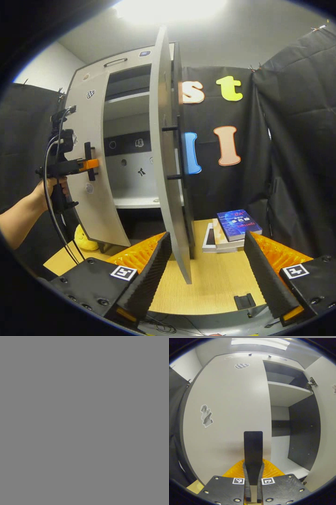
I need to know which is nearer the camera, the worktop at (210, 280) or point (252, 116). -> worktop at (210, 280)
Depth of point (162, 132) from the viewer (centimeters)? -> 26.4
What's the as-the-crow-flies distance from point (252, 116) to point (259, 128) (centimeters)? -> 12.1
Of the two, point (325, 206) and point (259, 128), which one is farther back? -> point (259, 128)
